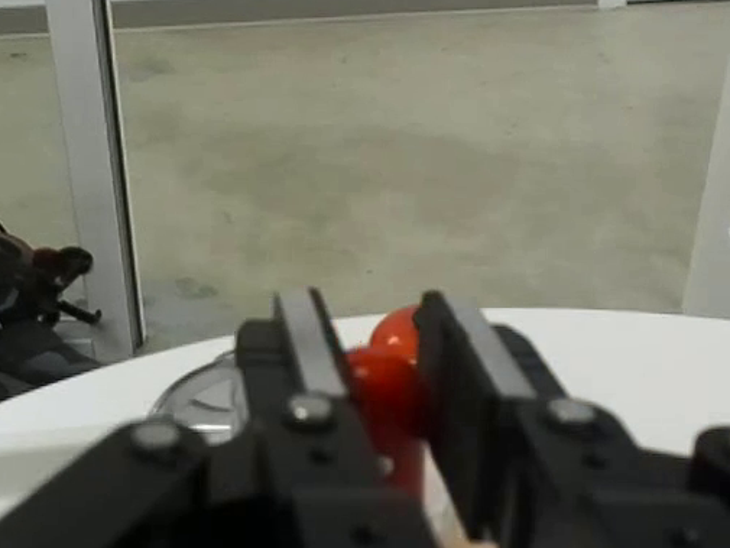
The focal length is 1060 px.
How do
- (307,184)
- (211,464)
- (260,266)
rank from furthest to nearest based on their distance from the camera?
1. (307,184)
2. (260,266)
3. (211,464)

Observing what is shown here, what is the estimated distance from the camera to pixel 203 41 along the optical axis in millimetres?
2718

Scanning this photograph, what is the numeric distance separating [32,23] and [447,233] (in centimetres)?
121.0

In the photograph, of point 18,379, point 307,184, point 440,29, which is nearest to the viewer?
point 18,379

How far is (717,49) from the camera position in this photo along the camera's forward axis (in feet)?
8.600

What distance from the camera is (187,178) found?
6.886 ft

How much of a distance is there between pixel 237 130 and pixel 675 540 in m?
2.224

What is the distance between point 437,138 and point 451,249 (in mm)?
425

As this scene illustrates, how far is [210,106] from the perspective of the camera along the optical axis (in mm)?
2384

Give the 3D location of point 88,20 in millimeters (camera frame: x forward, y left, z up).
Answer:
(1368, 366, 338)

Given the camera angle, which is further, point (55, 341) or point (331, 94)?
point (331, 94)

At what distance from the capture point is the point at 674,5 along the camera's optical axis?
2.875 m

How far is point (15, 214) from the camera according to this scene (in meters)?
1.883

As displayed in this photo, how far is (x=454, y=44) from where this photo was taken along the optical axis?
2676 millimetres

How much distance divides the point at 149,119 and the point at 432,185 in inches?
26.48

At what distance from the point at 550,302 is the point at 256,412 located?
167.7 cm

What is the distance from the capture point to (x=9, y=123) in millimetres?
2202

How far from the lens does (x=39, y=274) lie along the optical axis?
144.2 cm

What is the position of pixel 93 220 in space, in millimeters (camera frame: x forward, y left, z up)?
(1522, 399, 79)

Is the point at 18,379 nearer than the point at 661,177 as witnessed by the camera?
Yes

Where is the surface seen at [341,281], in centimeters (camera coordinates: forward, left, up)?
(181.7, 4.3, -1.2)

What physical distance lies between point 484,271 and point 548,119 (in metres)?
0.599
